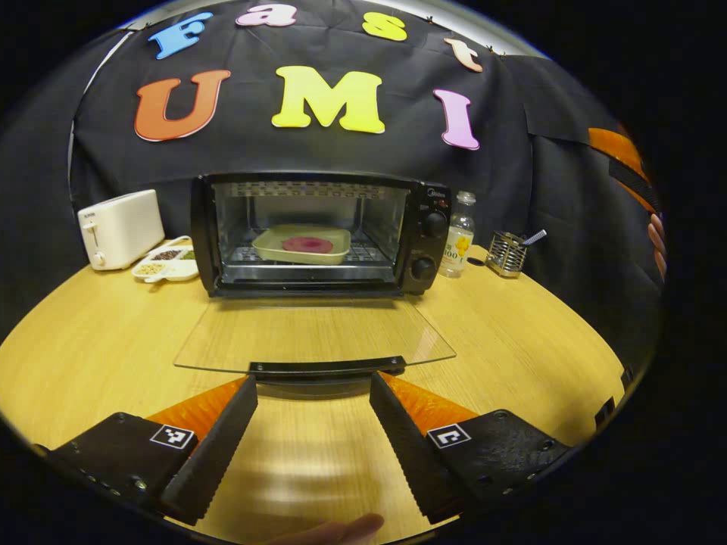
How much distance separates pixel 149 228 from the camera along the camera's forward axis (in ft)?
1.27

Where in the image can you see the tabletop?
(84, 333)

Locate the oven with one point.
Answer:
(319, 233)

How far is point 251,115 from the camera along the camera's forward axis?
0.47 meters

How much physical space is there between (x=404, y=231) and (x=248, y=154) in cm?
49.7

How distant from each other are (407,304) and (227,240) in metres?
0.29

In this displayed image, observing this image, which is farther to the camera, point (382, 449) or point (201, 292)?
point (201, 292)

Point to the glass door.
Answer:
(314, 333)

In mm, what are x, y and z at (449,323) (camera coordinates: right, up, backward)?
(127, -81, -329)

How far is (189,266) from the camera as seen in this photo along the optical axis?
1.146 feet

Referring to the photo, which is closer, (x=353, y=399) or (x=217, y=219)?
(x=353, y=399)

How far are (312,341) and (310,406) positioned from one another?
0.294 feet

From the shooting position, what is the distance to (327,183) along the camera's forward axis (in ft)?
0.85

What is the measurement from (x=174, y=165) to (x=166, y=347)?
22.50 inches

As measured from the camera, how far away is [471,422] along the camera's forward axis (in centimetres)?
7.5

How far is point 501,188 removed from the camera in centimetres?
73.5

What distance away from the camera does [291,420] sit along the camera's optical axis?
6.58 inches

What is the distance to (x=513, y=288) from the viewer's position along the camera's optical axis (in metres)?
0.47

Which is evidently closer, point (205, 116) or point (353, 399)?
point (353, 399)

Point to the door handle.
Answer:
(326, 369)

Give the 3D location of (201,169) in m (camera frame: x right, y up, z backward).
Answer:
(-0.410, 0.321, -0.480)
